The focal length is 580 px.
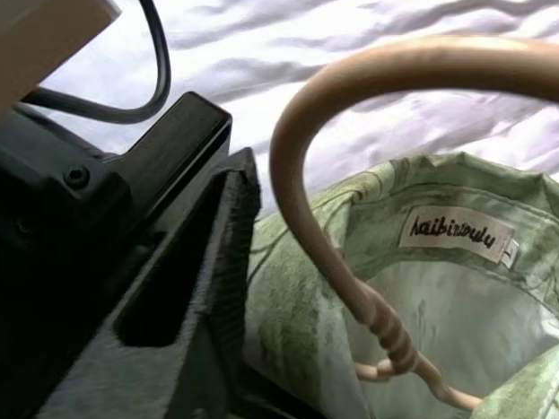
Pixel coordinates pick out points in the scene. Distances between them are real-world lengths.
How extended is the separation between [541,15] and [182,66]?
0.360 metres

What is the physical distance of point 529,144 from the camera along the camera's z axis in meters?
0.514

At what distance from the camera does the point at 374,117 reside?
539mm

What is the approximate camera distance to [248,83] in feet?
1.853

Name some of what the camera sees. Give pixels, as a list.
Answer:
- small white label [454, 231]
- cream hook [528, 77]

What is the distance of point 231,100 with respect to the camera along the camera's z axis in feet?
1.841

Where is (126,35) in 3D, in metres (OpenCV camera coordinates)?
(-0.145, -0.170, 0.593)

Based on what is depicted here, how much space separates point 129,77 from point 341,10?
8.45 inches

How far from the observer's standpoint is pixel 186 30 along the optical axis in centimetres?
58.7

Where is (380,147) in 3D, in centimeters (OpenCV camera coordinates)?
(9.5, -5.7, 52.9)

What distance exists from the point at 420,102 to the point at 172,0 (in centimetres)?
26.8

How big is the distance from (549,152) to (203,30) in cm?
35.6

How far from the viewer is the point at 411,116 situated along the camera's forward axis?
53.7cm

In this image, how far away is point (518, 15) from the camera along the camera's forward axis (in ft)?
1.793

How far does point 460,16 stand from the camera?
55.4 centimetres
